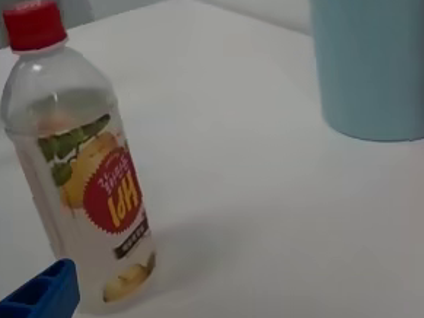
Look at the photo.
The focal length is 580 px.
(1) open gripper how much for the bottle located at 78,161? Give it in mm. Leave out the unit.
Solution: 63
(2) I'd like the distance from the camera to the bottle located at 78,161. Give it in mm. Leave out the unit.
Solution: 336
